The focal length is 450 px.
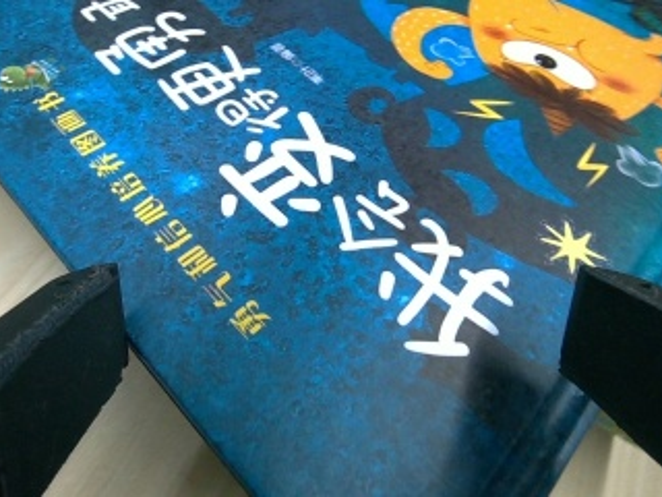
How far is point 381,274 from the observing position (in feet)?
0.34

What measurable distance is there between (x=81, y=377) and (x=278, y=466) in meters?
0.04

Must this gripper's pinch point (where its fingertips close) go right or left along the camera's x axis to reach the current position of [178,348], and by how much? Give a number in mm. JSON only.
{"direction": "left", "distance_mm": 33}

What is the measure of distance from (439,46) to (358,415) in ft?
0.47

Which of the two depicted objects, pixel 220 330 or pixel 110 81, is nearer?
pixel 220 330

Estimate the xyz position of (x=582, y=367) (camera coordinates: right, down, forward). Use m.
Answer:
(0.047, 0.022, 0.086)

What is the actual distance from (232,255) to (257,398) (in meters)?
0.03

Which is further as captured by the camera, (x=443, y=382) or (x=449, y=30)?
(x=449, y=30)

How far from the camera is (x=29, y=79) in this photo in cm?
12.4

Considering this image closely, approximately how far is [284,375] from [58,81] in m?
0.11

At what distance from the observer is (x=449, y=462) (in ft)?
0.28

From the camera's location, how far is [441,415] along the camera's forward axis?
89mm

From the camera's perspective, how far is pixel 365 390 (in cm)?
8.9

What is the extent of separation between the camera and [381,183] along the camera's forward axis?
4.79 inches

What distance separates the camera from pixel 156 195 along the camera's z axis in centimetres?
10.4

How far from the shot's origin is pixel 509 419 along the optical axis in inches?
3.57

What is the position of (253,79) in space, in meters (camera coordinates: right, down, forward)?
(-0.025, -0.054, 0.142)

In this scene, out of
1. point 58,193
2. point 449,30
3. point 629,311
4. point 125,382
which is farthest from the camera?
point 449,30

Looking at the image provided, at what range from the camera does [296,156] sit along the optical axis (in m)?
0.12

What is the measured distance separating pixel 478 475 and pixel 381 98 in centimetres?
11.2

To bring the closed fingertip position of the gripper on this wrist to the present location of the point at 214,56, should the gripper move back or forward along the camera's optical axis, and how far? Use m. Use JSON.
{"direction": "forward", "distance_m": 0.032}

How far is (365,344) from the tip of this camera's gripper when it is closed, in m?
0.02

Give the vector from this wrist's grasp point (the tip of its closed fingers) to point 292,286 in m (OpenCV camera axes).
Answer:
(-0.011, 0.001, -0.016)

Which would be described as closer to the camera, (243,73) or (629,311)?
(629,311)

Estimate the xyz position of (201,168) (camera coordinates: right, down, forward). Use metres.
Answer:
(-0.033, -0.020, 0.113)

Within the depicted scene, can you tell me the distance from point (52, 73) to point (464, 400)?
0.14 metres

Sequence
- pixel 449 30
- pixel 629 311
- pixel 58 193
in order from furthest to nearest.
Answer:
pixel 449 30 → pixel 58 193 → pixel 629 311
